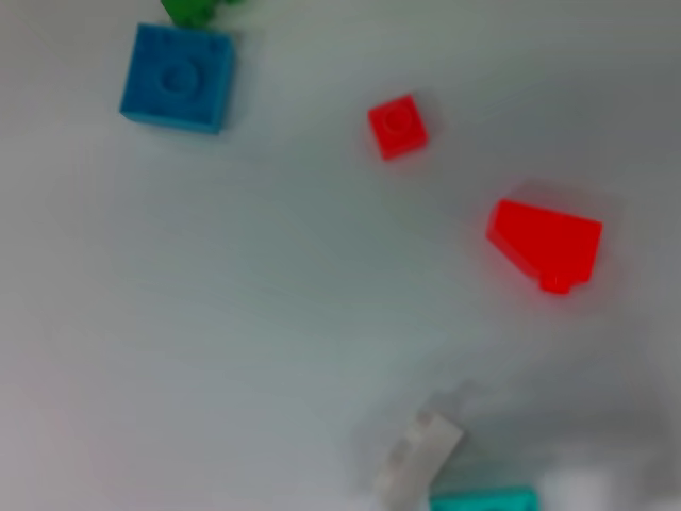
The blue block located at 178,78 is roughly 3.4 centimetres across.
